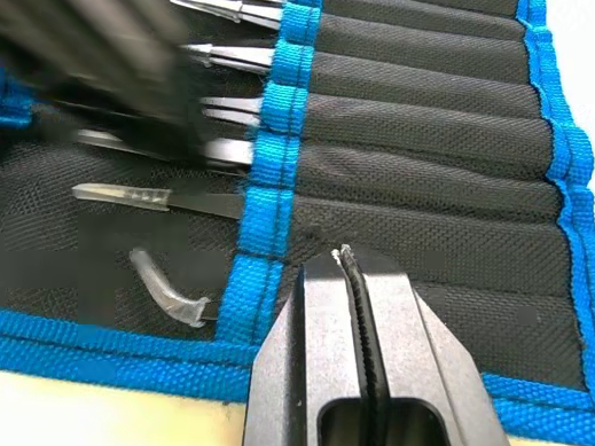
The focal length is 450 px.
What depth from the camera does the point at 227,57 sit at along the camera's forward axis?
13.1cm

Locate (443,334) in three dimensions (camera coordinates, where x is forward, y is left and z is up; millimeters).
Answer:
(67, -22, -17)

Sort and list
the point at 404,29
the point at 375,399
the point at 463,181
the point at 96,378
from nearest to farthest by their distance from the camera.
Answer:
the point at 375,399 → the point at 96,378 → the point at 463,181 → the point at 404,29

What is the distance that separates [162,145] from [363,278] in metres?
0.065

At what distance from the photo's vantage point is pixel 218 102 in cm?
12.3

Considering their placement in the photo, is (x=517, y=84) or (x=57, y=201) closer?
(x=57, y=201)

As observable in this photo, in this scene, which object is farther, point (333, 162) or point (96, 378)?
point (333, 162)

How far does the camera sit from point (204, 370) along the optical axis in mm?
92

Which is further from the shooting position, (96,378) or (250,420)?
(96,378)

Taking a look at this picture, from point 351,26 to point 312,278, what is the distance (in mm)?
103

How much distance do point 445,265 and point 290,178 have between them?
4.3 centimetres

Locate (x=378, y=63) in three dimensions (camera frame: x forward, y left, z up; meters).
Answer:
(0.134, -0.024, 0.048)

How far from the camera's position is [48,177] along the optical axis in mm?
111

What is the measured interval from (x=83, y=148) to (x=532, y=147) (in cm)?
11.9

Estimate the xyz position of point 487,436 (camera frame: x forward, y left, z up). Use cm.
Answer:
(5.4, -2.4, -2.7)

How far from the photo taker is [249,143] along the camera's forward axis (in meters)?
0.117

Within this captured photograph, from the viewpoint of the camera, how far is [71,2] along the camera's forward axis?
0.267 feet

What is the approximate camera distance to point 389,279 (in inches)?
2.87

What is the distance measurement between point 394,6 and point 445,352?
0.126m

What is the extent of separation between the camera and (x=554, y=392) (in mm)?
91

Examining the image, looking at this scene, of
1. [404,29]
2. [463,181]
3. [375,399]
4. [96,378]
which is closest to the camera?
[375,399]

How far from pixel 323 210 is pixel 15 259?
73mm

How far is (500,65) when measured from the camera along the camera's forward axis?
0.143 meters
